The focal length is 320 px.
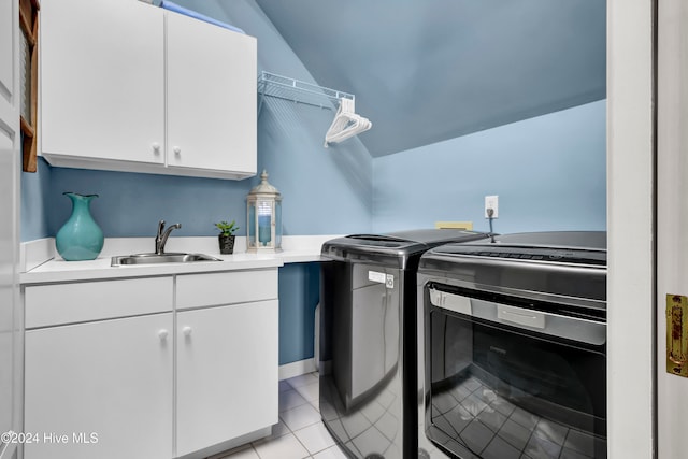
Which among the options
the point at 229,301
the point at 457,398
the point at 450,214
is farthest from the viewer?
the point at 450,214

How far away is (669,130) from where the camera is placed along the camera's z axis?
1.28ft

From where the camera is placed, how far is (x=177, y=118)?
1.62m

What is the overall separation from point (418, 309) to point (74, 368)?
1.27m

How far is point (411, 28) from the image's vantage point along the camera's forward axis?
66.2 inches

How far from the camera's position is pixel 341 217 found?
2.53 metres

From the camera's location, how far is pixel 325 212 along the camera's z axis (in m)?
2.46

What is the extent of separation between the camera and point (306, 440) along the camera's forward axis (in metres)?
1.61

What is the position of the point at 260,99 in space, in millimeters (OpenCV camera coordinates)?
(-568, -887, 2182)

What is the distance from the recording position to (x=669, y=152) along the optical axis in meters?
0.39

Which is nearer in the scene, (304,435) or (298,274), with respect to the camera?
(304,435)

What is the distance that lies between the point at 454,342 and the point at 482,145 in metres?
1.34

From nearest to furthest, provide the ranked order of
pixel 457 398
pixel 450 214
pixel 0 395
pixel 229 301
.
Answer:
pixel 0 395 → pixel 457 398 → pixel 229 301 → pixel 450 214

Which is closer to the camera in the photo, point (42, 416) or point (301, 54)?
point (42, 416)

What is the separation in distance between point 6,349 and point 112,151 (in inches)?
39.7

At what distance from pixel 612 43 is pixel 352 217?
85.6 inches

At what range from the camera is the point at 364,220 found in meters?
2.67

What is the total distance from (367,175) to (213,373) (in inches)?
72.2

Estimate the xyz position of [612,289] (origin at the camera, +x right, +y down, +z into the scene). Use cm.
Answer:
(38, 8, 45)

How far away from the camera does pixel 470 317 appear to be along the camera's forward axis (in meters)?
0.96

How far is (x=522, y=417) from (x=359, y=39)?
1.98 meters

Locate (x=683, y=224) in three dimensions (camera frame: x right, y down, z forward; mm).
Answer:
(402, -6, 379)

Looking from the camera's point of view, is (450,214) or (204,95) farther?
(450,214)
